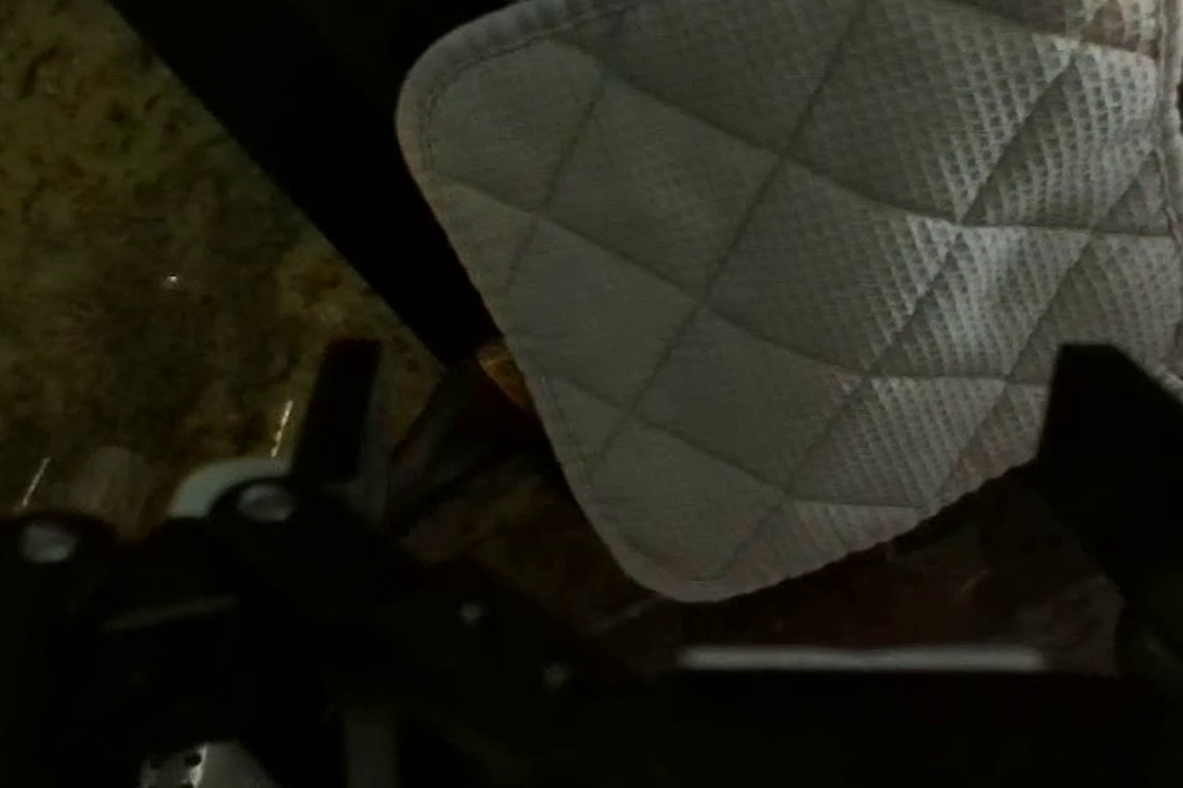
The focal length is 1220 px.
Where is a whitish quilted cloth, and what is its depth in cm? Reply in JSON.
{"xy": [798, 159], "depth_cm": 30.7}
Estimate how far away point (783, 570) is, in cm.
39.2
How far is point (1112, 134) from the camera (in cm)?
29.6
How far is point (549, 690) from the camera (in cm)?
8.4
